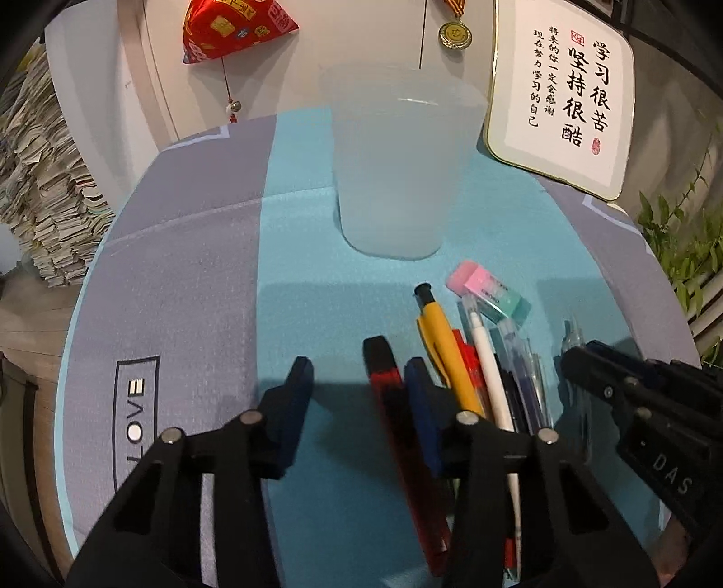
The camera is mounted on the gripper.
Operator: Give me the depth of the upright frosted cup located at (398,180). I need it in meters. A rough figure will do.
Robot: It's about 0.11 m away.
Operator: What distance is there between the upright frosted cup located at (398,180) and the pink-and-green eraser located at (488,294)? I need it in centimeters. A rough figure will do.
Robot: They're about 8 cm apart.
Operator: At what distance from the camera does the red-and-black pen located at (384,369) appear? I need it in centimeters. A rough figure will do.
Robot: Roughly 12 cm from the viewpoint.
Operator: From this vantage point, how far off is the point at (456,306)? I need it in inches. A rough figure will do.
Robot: Its depth is about 6 in.
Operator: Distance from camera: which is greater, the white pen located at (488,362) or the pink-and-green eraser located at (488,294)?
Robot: The pink-and-green eraser.
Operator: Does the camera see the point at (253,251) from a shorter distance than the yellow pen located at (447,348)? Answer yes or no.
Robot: No.
